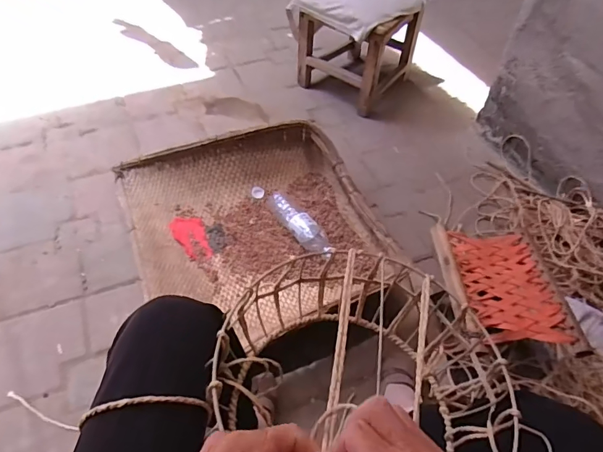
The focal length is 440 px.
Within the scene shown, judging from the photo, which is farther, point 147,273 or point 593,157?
point 593,157

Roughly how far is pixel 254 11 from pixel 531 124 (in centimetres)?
133.7

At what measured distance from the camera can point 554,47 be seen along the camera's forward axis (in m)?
1.136

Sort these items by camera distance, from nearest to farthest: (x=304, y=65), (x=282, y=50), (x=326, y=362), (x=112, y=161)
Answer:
(x=326, y=362) < (x=112, y=161) < (x=304, y=65) < (x=282, y=50)

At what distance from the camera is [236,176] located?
1218 millimetres

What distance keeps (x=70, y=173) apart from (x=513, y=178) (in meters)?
1.299

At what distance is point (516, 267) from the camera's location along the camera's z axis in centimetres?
90.7

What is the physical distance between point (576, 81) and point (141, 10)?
1.770 meters

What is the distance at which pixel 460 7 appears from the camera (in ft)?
7.349

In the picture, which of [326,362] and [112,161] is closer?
[326,362]

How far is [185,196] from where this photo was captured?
3.937ft

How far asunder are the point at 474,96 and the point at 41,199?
1.489 meters

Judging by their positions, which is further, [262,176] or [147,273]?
[262,176]

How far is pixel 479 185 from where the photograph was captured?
1318mm

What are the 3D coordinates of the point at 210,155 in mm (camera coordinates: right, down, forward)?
(-243, -188, 1186)

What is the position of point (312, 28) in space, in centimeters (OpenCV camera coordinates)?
(3.5, -64.9, 144.9)

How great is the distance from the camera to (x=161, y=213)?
1.142 meters

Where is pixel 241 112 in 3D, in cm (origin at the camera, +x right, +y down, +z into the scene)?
(-20.6, -39.0, 151.2)

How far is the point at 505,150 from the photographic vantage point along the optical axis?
1.442 metres

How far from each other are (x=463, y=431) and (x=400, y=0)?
4.176 feet

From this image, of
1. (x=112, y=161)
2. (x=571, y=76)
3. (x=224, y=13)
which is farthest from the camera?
(x=224, y=13)

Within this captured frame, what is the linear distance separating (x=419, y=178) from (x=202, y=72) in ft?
3.031

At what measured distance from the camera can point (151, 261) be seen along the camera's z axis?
1.024 metres
